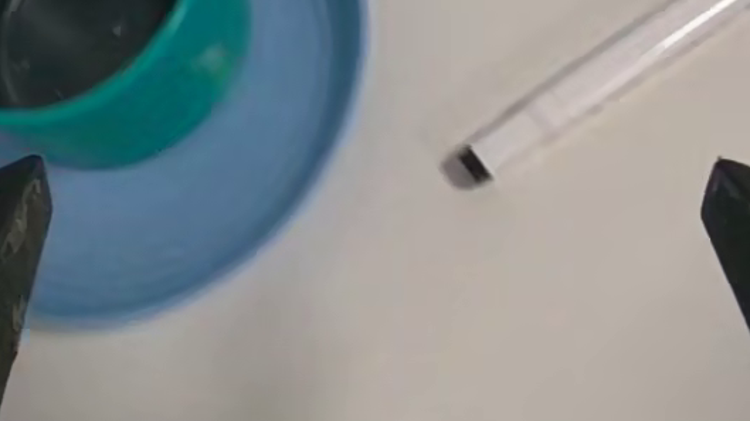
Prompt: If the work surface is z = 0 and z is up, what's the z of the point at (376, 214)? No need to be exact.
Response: Approx. 0 mm.

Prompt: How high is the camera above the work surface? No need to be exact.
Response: Approx. 310 mm.

